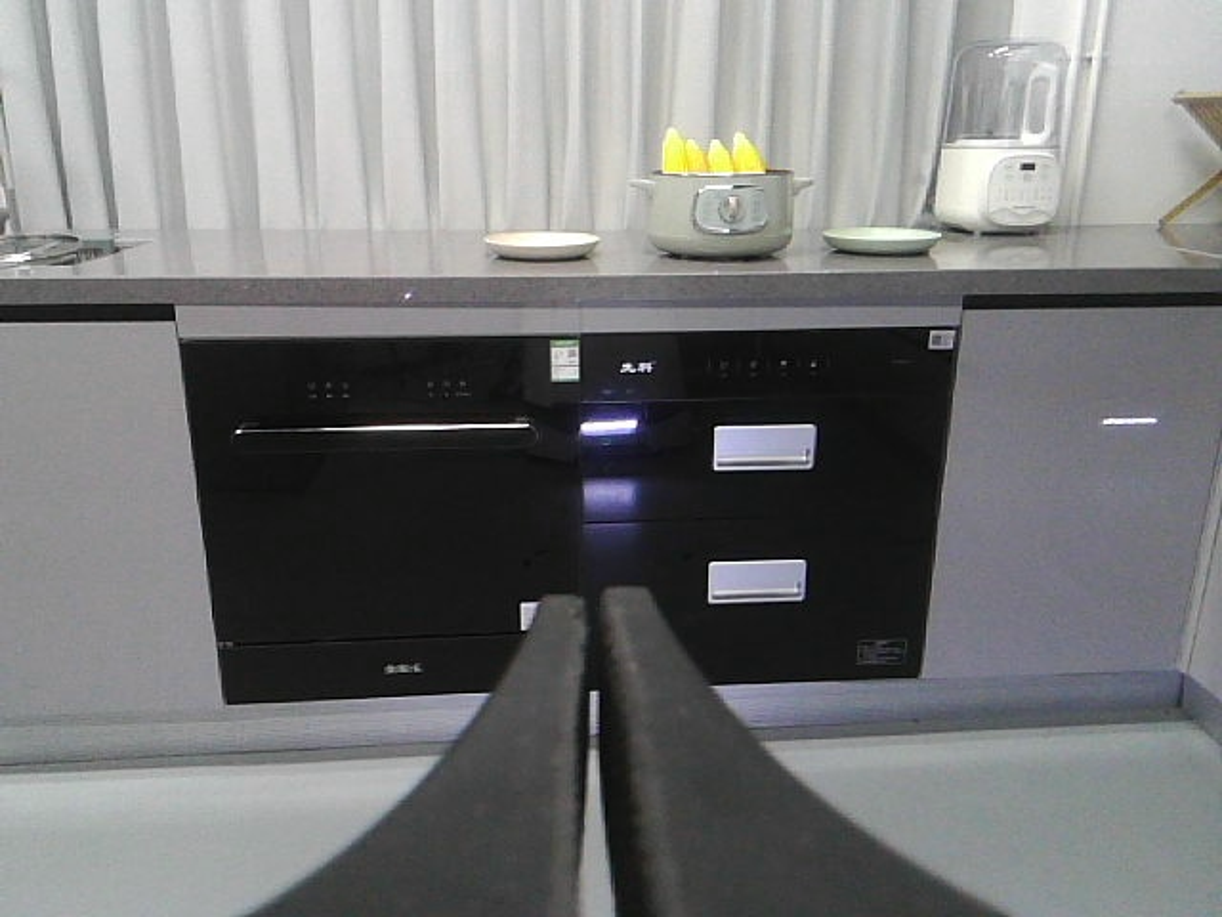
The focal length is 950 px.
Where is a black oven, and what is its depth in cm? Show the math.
Pixel: (405, 488)
Edge pixels: (202, 521), (935, 509)
Size in the image = √((935 - 202)² + (521 - 509)²) = 733 px
True size ≈ 114.2 cm
Distance from the camera = focal length · true size / size in the image = 950 · 114.2 / 733 = 148.0 cm
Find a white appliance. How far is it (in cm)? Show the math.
Pixel: (999, 163)
Edge pixels: (995, 231), (1005, 42)
Size in the image = √((1005 - 995)² + (231 - 42)²) = 189 px
True size ≈ 35.9 cm
Distance from the camera = focal length · true size / size in the image = 950 · 35.9 / 189 = 180.4 cm
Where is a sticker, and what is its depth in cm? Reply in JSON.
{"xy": [566, 352], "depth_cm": 141.8}
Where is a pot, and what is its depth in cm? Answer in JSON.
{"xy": [707, 214], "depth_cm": 158.8}
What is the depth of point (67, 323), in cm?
132.3
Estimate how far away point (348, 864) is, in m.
0.065
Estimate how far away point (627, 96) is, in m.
1.973
